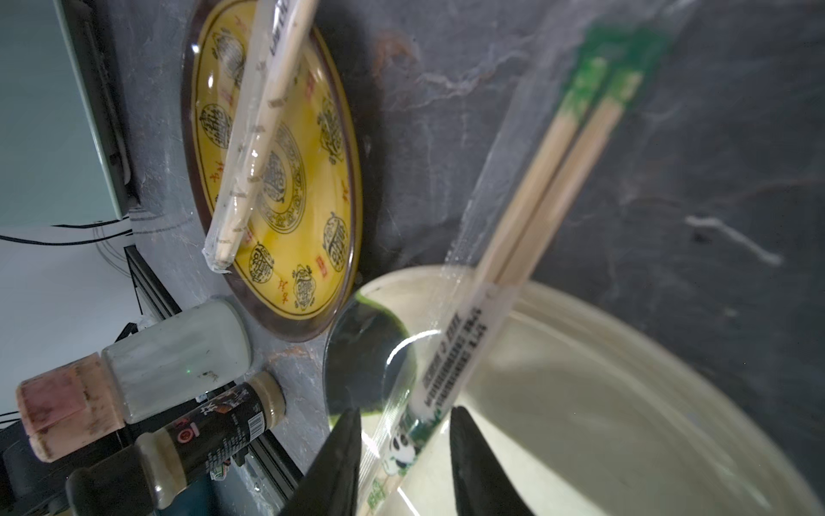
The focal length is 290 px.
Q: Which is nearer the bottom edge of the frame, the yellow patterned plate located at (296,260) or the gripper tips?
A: the gripper tips
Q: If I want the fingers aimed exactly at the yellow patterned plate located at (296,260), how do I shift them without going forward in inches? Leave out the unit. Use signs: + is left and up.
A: [2.3, 0.7]
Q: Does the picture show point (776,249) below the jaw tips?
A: no
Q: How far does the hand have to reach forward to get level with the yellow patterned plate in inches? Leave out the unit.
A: 2.8
